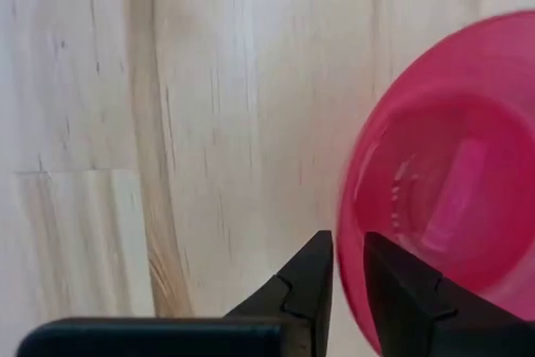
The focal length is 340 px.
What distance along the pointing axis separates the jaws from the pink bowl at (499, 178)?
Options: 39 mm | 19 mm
39 mm
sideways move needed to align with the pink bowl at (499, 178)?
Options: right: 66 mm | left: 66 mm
right: 66 mm
